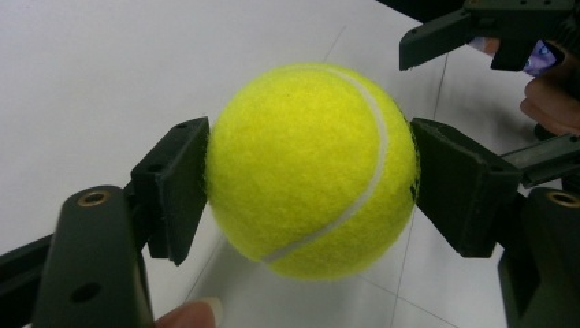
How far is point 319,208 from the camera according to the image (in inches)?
3.06

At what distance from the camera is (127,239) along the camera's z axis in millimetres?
60

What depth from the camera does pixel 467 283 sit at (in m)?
0.164

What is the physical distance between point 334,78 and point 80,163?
0.128m

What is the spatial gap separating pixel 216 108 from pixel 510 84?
27.1cm

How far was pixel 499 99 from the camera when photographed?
10.16 inches

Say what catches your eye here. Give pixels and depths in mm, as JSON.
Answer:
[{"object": "tennis ball", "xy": [311, 170], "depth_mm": 78}]

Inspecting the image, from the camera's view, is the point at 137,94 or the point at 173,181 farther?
the point at 137,94

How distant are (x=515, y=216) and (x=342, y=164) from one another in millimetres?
44

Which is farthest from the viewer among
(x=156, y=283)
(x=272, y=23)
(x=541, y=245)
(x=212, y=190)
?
(x=272, y=23)

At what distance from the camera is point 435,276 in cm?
16.1

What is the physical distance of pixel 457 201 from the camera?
0.275 ft

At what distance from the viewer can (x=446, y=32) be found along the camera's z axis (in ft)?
0.565

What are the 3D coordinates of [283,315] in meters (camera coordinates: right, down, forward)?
(-0.002, 0.068, 0.132)

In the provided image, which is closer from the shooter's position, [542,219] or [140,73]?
[542,219]

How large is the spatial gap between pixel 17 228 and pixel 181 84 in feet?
0.349

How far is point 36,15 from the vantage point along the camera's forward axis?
6.98 inches

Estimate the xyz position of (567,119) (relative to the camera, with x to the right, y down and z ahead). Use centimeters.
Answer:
(17.2, -2.7, 18.1)
